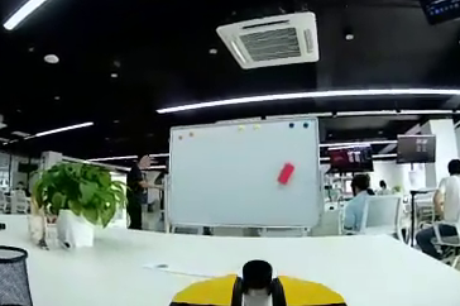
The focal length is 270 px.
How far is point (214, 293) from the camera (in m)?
0.089
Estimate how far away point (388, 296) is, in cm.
36.4
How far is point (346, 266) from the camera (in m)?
0.593
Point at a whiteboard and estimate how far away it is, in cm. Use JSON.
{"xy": [225, 167], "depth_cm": 152.0}
